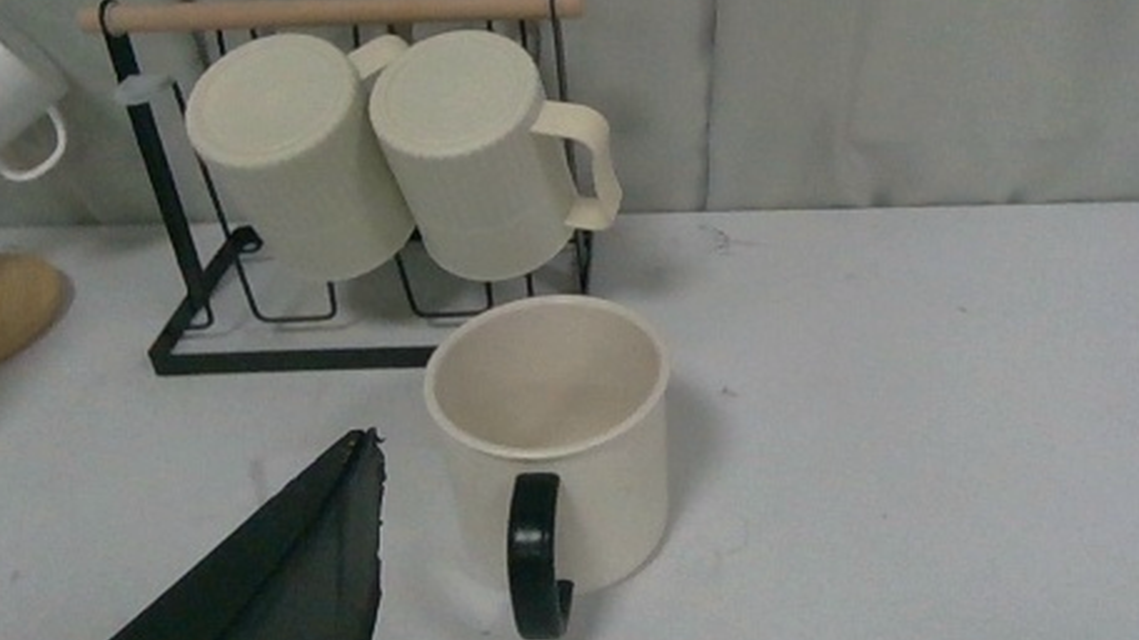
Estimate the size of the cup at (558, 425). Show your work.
Physical span ≈ 11.9 cm
Opposite edges: (526, 301), (600, 587)
Span in pixels = √((600 - 526)² + (587 - 301)²) = 295 px
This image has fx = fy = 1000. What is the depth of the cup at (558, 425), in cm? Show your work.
Distance from the camera = focal length · physical span / span in pixels = 1000 · 11.9 / 295 = 40.3 cm
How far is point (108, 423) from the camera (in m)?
0.488
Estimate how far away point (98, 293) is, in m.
0.583
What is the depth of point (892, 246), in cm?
60.7
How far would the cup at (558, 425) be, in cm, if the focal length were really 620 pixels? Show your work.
Distance from the camera = focal length · physical span / span in pixels = 620 · 11.9 / 295 = 25.0 cm
